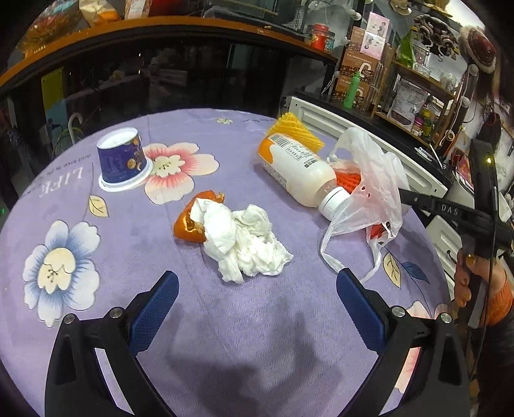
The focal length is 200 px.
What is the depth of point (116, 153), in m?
0.191
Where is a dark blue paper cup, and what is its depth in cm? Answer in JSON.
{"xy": [120, 151], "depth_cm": 19.3}
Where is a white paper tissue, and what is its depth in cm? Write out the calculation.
Location: (241, 241)
Edge pixels: (207, 254), (268, 217)
Apparent span = √((268 − 207)² + (254 − 217)²) = 71 px
Actual span ≈ 5.7 cm
Distance = focal length × actual span ÷ apparent span = 200 × 5.7 ÷ 71 = 16.1 cm
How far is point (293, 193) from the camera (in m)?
0.237
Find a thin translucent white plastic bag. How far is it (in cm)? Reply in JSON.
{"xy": [373, 203], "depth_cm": 19.5}
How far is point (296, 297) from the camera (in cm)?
16.1
